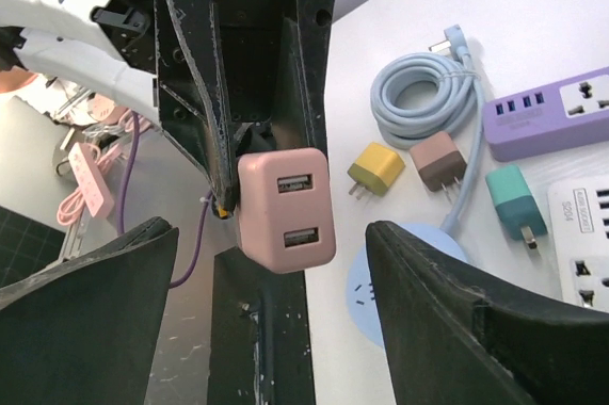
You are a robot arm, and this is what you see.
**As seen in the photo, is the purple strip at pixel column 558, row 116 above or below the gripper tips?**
above

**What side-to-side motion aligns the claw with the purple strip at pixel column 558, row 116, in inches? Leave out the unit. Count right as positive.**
8.9

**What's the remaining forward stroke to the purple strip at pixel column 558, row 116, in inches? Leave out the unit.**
6.5

